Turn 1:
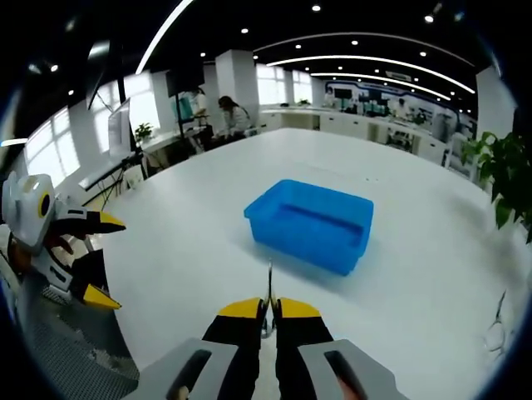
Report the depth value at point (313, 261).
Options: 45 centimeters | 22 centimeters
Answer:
22 centimeters
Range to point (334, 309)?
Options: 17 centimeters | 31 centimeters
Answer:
17 centimeters
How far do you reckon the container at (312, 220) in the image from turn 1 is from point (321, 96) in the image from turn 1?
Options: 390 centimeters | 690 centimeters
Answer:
690 centimeters
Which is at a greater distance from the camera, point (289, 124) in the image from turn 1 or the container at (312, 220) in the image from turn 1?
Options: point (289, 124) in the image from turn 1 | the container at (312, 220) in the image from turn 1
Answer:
point (289, 124) in the image from turn 1
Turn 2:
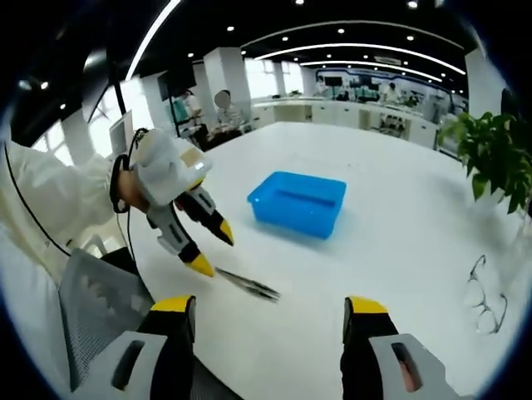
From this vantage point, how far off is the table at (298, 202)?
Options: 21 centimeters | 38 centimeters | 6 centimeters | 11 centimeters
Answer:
38 centimeters
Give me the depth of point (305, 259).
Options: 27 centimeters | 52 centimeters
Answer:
27 centimeters
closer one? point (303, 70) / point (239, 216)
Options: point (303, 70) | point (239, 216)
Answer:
point (239, 216)
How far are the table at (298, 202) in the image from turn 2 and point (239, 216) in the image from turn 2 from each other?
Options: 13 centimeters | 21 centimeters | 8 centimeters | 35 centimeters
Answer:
13 centimeters
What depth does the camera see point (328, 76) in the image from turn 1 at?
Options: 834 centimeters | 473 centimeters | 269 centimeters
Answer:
473 centimeters
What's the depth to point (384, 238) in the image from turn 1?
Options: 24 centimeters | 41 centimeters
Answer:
24 centimeters
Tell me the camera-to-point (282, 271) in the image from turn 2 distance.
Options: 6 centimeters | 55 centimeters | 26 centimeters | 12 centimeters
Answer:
26 centimeters
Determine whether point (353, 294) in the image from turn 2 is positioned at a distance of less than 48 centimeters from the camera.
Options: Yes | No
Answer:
Yes
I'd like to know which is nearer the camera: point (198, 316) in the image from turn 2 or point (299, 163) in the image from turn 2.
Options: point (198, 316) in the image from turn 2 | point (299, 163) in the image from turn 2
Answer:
point (198, 316) in the image from turn 2
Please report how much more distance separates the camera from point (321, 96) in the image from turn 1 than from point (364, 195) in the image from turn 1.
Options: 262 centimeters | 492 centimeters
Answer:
492 centimeters
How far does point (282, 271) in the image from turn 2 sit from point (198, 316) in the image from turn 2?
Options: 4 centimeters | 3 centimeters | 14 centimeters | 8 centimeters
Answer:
14 centimeters
